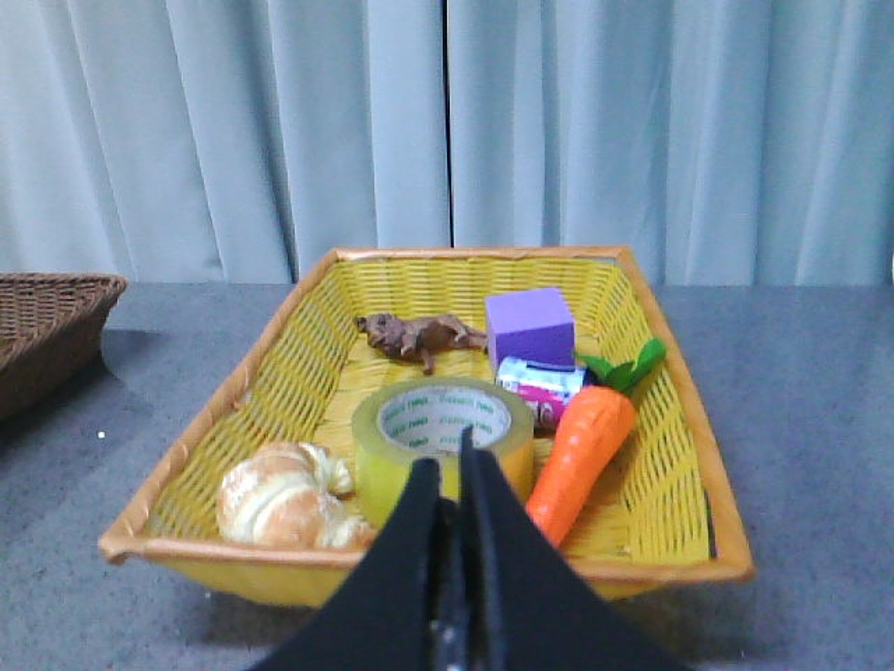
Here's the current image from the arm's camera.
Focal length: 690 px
- tcp to the yellow basket at x=660, y=523 along the approach axis, how far
- 20 cm.
- My fingers vs the purple block at x=528, y=322: how far apart, left to right?
- 6 cm to the right.
- How far does the toy carrot at x=597, y=420 sit to either side of the jaws?
- 9 cm to the right.
- how far to strafe and how far to raise or lower to aim at the yellow basket at x=660, y=523
- 11 cm to the right / 15 cm down.
- Give the lateral move that would center the gripper on the pale bread roll at x=277, y=502.
- 9 cm to the left.
